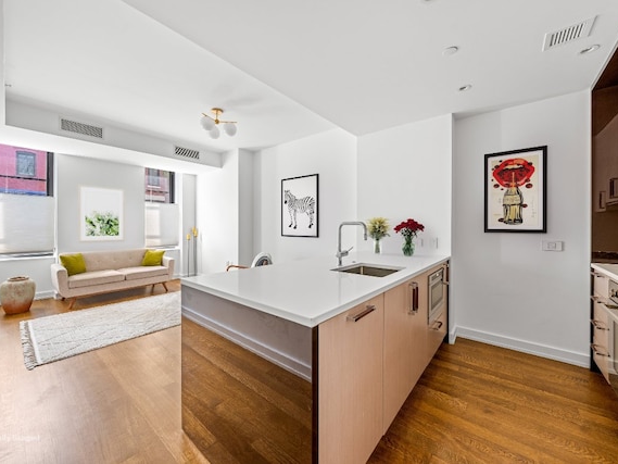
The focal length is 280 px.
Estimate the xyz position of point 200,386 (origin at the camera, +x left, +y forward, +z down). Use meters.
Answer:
(0.58, 1.46, 0.82)

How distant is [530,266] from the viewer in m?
2.76

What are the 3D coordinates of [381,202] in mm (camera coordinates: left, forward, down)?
(-882, 3426, -359)

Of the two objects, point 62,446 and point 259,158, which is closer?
point 62,446

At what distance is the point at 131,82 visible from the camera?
2764 millimetres

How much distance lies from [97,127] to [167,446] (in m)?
4.13

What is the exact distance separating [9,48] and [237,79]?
1819 mm

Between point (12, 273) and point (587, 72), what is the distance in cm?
726

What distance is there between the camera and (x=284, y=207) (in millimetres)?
4802

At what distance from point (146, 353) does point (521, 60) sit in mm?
3964

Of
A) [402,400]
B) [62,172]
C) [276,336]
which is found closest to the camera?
[276,336]

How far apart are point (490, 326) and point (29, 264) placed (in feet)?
21.4

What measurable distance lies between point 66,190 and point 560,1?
636 centimetres

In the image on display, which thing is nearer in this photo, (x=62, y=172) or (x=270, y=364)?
(x=270, y=364)

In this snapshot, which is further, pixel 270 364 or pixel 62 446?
pixel 62 446

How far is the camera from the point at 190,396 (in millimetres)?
1529

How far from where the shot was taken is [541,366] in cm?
251

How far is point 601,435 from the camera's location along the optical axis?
1.68 m

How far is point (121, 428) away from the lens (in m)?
1.66

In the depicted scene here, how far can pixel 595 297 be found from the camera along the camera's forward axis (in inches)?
90.4

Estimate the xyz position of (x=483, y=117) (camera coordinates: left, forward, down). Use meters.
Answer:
(-1.83, 2.97, -1.20)

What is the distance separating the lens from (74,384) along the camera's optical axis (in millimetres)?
2095

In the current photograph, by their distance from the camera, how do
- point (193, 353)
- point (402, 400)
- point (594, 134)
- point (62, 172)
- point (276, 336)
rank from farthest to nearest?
point (62, 172) → point (594, 134) → point (402, 400) → point (193, 353) → point (276, 336)
